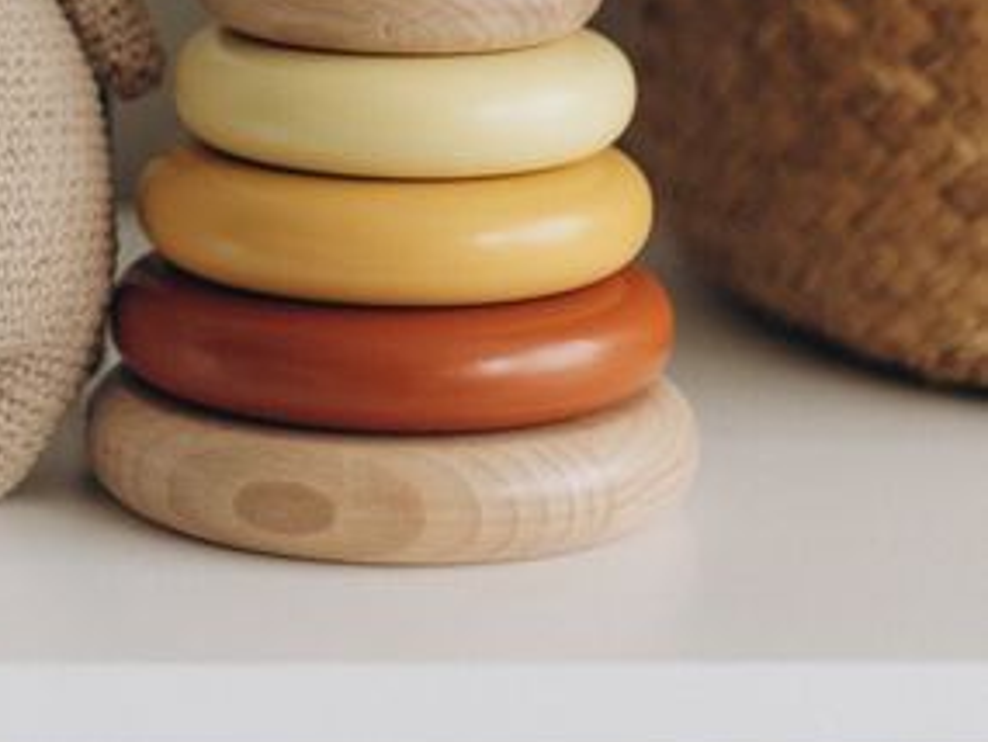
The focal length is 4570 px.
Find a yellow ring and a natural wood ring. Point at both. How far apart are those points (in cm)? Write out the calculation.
Yellow ring: pixel (396, 230), depth ≈ 93.9 cm
Natural wood ring: pixel (393, 480), depth ≈ 93.1 cm
Gap across the image ≈ 5.0 cm
Depth gap = 93.9 − 93.1 = 0.8 cm
Distance = √(gap across the image² + depth gap²) = √(5.0² + 0.8²) = 5.1 cm
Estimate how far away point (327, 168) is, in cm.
95.0
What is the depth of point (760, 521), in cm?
96.3
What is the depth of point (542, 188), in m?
0.952
